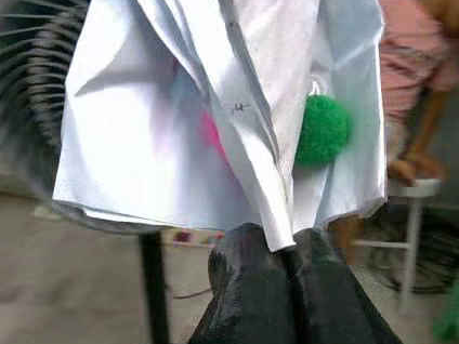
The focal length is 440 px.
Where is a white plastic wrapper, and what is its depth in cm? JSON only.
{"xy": [179, 49], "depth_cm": 10.0}
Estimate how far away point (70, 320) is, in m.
1.03
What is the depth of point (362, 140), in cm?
11.9
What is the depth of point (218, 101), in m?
0.10
